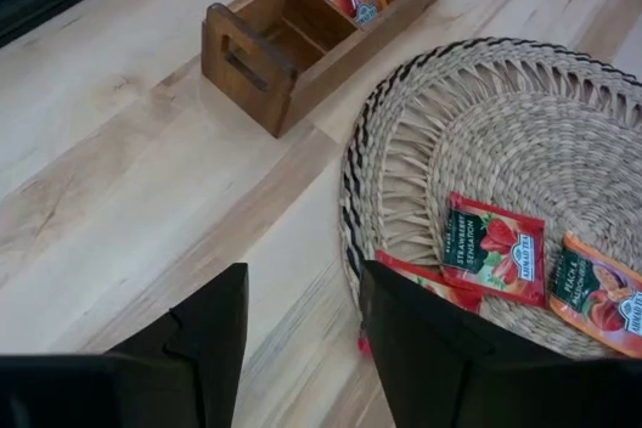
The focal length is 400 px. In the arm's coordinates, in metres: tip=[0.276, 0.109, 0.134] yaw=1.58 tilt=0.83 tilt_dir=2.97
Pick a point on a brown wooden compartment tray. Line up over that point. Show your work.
Brown wooden compartment tray: pixel (283, 69)
Where the gripper would land: (246, 347)
Gap right in the picture ≈ 0.009 m
Gap up in the picture ≈ 0.146 m
Picture right, in the arm's axes = (cos(yaw), sin(yaw)) = (cos(1.58), sin(1.58)) = (-0.009, 1.000)
Picture up, in the arm's axes = (-sin(yaw), cos(yaw)) = (-1.000, -0.009)
Move = gap right * picture right + gap up * picture up = 0.009 * (-0.009, 1.000) + 0.146 * (-1.000, -0.009) = (-0.146, 0.008) m
New position = tip + move = (0.276, 0.109) + (-0.146, 0.008) = (0.130, 0.117) m
Distance to move = sqrt((-0.146)^2 + 0.008^2) = 0.146 m
Lined up already (within 0.02 m)? 0.146 >= 0.02, so no
